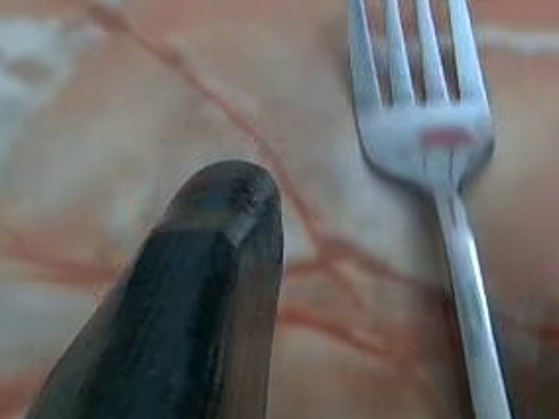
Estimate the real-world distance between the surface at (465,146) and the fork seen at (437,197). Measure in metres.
0.012 m or so.
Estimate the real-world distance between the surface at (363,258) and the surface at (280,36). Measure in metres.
0.056 m or so.
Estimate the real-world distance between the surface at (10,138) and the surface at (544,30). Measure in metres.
0.103 m or so.
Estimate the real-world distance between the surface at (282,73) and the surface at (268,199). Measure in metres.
0.054 m or so.
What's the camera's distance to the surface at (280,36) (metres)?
That's 0.160 m.
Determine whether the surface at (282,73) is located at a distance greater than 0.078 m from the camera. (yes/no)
yes
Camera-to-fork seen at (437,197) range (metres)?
About 0.127 m from the camera.
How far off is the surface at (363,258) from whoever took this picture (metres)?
About 0.124 m.
